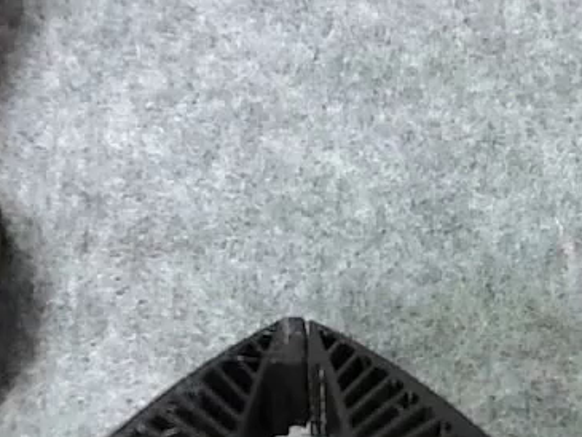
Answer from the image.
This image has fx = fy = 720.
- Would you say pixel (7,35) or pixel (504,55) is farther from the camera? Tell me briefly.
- Pixel (7,35) is deeper.
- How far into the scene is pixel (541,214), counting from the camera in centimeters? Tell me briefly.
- Around 12.9 cm.
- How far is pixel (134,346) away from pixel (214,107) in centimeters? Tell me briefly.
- The distance is about 4.9 cm.
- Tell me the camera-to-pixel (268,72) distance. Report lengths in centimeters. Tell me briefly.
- Looks like 14.2 cm.
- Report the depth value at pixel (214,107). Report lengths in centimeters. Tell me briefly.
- That's 14.4 cm.
